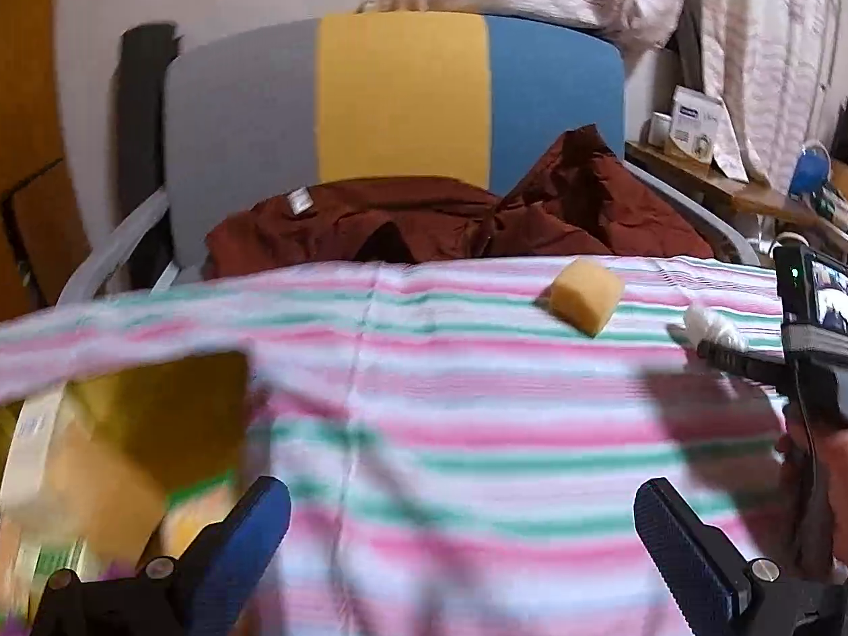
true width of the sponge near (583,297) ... 6 centimeters
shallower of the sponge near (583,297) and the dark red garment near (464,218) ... The sponge
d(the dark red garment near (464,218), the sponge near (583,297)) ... 57 centimeters
